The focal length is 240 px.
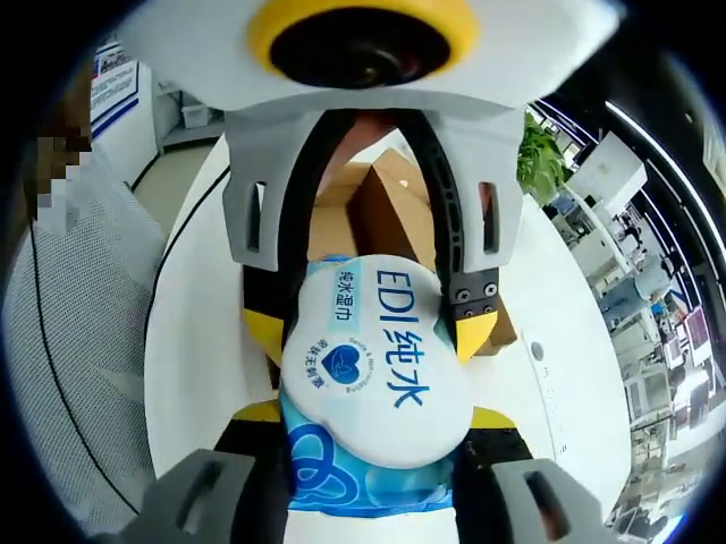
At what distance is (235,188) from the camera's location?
69 mm

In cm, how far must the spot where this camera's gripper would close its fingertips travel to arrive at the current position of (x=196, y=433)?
20.8

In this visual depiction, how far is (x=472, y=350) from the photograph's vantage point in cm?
10.5

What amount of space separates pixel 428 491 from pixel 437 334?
65 millimetres

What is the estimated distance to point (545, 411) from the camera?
29.7cm

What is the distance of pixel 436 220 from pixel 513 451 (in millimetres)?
86

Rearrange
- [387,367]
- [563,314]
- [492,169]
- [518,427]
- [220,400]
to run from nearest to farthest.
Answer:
[492,169] < [387,367] < [220,400] < [518,427] < [563,314]

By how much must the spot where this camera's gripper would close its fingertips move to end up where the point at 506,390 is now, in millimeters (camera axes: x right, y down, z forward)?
(187, 91, 170)

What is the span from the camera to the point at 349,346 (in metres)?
0.089

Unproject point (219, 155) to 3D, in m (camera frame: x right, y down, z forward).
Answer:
(-0.330, -0.294, 0.370)

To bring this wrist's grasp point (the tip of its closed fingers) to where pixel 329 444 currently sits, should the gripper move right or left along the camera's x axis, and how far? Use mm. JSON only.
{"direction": "left", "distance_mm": 26}

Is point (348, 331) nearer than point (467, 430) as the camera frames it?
No

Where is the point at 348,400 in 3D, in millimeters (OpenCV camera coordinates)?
(-9, 37, 75)

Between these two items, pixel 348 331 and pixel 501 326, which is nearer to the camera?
pixel 348 331

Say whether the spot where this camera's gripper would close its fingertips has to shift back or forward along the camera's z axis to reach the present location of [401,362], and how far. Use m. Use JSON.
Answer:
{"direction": "back", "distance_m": 0.041}

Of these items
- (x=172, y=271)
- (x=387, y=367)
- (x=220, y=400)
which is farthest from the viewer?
(x=172, y=271)

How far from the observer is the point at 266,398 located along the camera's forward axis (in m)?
0.206

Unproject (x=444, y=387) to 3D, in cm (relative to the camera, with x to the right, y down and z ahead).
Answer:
(2.6, 3.5, 8.1)

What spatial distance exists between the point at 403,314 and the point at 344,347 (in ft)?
0.099

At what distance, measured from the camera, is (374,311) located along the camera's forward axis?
0.102 meters

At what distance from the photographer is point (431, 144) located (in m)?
0.060

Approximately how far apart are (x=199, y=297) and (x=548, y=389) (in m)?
0.561

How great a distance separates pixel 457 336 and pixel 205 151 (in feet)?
7.956

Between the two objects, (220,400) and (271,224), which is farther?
(220,400)

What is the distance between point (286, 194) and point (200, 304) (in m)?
0.240

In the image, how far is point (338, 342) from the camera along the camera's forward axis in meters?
0.090

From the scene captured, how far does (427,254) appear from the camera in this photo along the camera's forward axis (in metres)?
0.264
